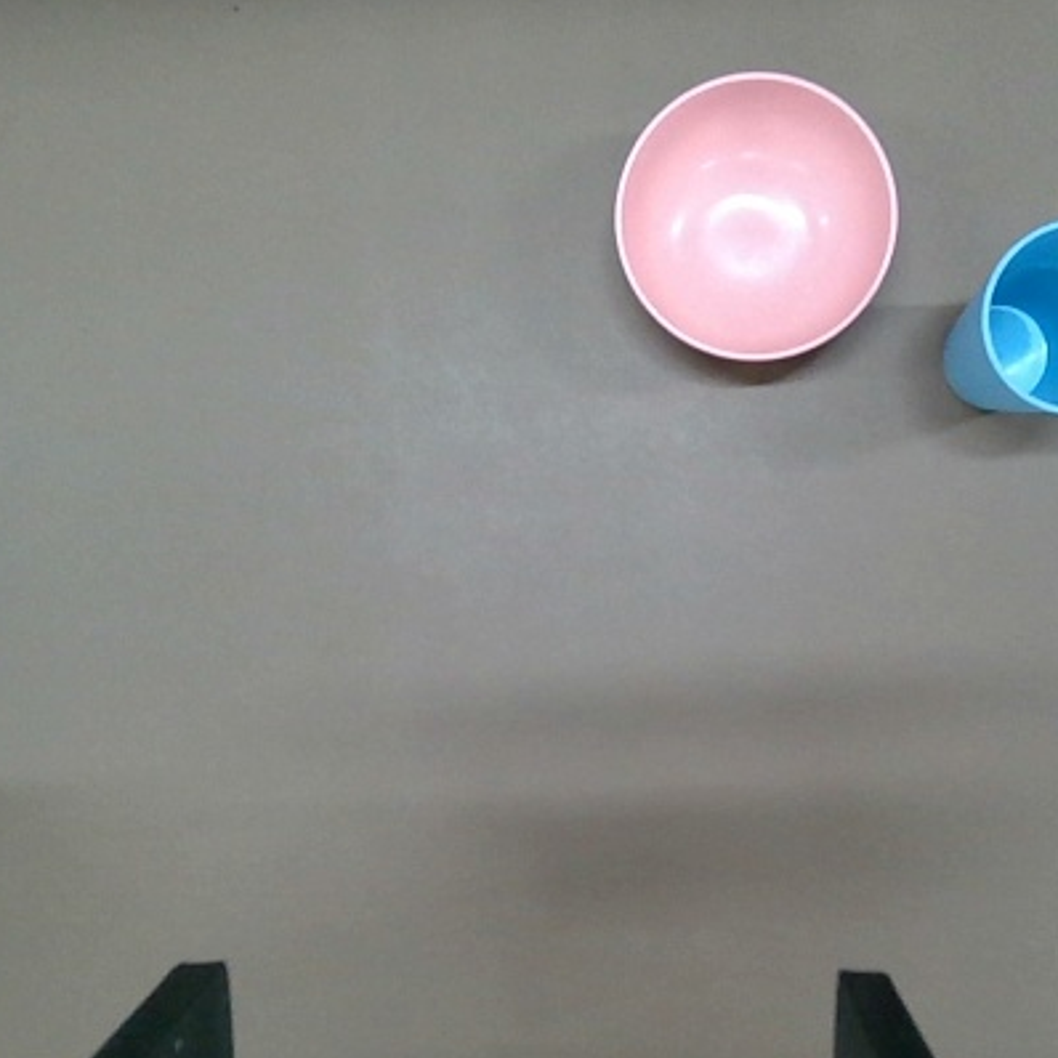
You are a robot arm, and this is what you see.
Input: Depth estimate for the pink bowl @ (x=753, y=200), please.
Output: That's 532 mm.
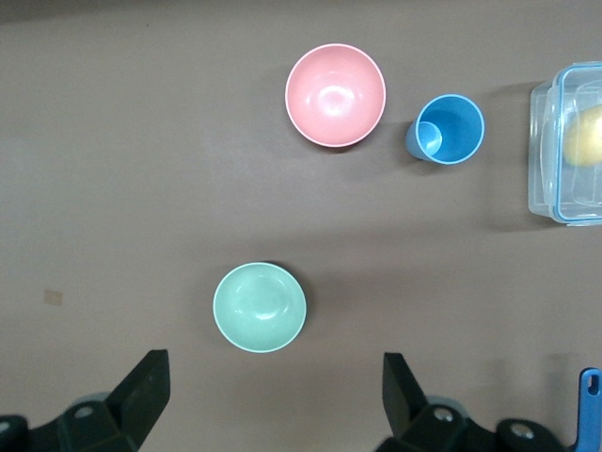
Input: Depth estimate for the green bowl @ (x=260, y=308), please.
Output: That's 576 mm.
